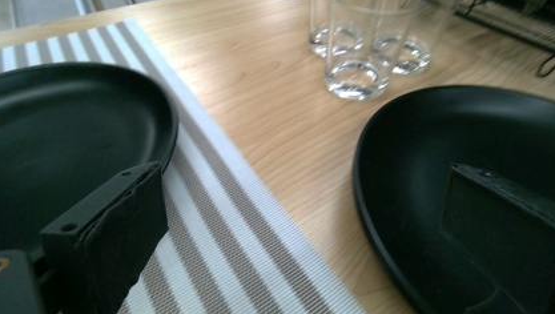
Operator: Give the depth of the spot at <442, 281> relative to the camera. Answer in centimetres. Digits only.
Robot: 14.9
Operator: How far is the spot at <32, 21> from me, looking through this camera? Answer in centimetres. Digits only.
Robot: 181.5
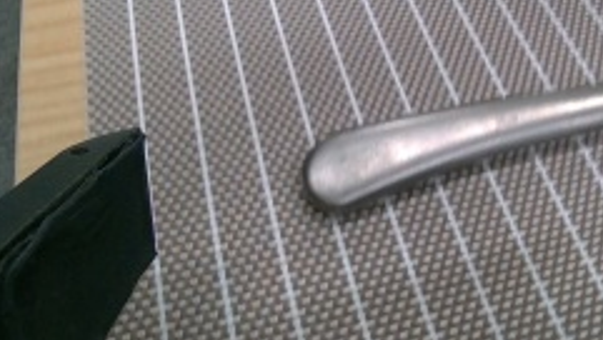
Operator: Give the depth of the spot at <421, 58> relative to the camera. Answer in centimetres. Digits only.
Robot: 14.0
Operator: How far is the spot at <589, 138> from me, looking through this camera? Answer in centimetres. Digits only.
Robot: 12.8
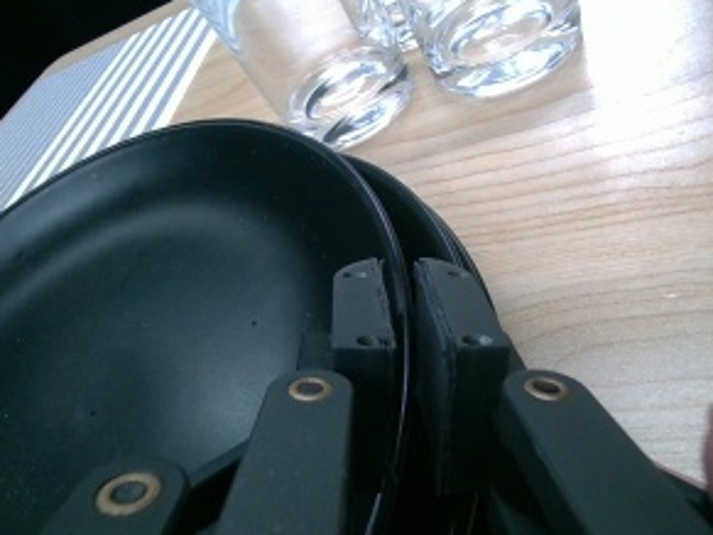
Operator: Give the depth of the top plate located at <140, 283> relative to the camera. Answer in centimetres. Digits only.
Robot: 20.1
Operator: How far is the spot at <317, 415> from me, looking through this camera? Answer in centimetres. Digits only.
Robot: 6.5
